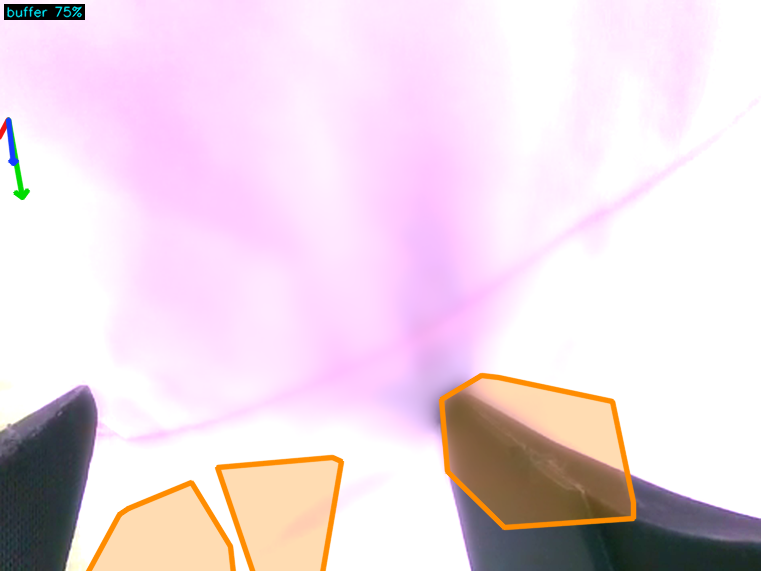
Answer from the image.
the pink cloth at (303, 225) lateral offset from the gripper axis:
0.3 inches right.
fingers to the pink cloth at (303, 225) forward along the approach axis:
0.9 inches.
